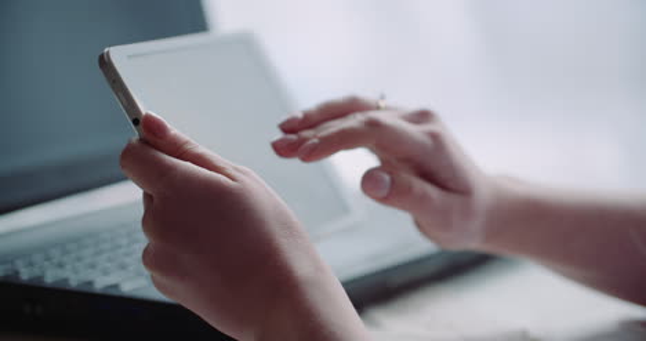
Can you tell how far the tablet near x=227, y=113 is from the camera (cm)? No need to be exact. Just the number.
64
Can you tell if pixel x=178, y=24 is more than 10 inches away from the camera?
Yes.
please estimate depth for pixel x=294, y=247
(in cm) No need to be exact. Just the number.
48
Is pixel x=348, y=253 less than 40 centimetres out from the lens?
No.
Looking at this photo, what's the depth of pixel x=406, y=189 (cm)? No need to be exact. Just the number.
61
